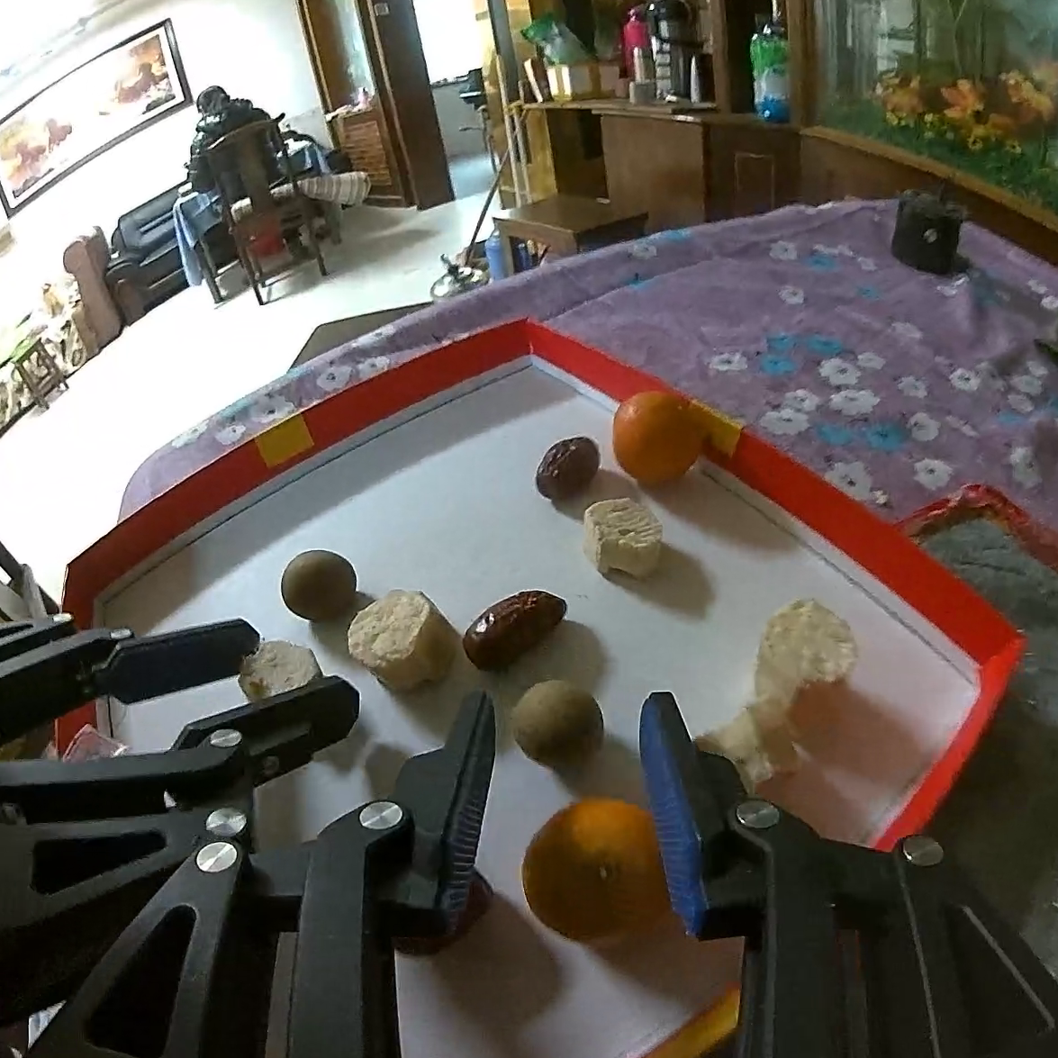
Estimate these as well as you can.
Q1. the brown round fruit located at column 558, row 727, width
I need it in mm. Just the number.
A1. 21

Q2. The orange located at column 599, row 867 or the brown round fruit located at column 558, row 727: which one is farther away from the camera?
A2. brown round fruit

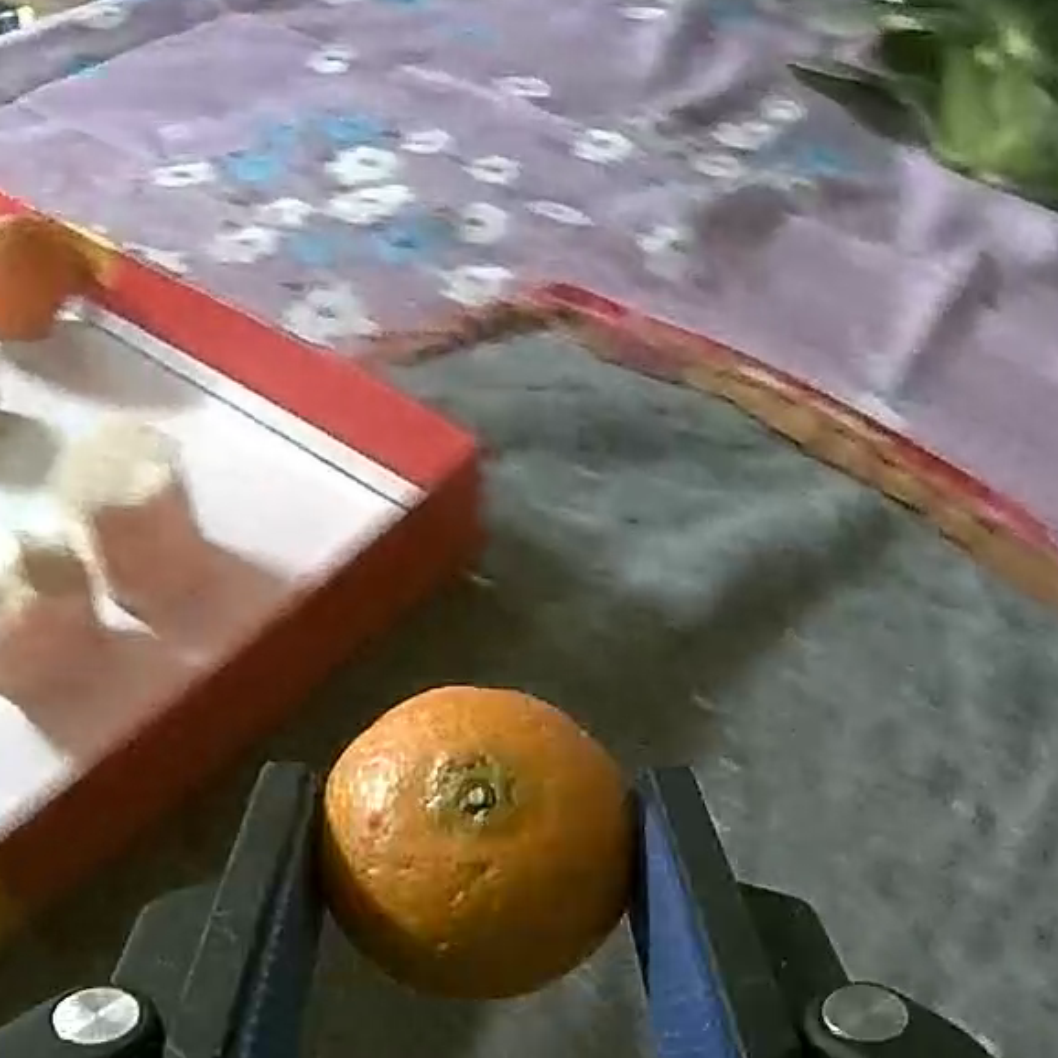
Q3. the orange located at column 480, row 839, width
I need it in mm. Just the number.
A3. 31

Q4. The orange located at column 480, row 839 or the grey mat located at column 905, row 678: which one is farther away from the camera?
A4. grey mat

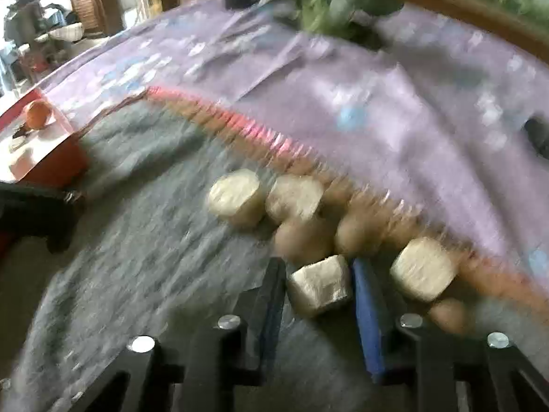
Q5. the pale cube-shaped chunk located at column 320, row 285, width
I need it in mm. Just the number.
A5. 25

